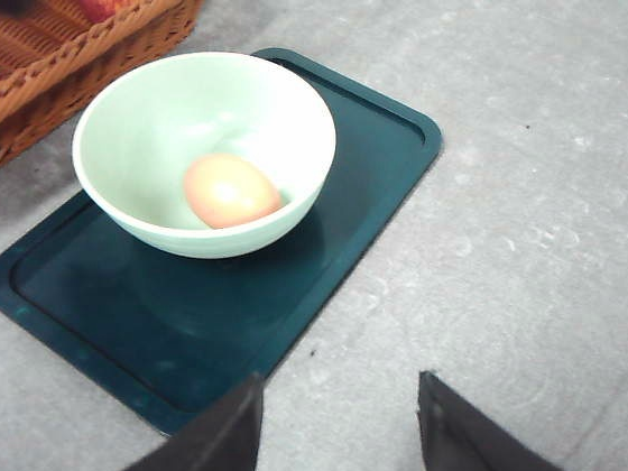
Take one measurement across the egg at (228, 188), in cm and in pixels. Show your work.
Physical span ≈ 4.6 cm
Opposite edges: (187, 202), (265, 176)
Apparent span = √((265 - 187)² + (202 - 176)²) = 82 px
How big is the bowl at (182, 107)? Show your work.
Physical span ≈ 13.0 cm
Opposite edges: (73, 155), (333, 155)
Apparent span = 333 - 73 = 260 px
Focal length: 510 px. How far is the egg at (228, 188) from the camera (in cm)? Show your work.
Depth = focal length × physical span / apparent span = 510 × 4.6 / 82 = 28.6 cm
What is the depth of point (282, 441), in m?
0.249
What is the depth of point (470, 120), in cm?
37.7
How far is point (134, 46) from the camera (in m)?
0.347
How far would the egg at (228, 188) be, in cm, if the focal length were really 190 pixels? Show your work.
Depth = focal length × physical span / apparent span = 190 × 4.6 / 82 = 10.7 cm
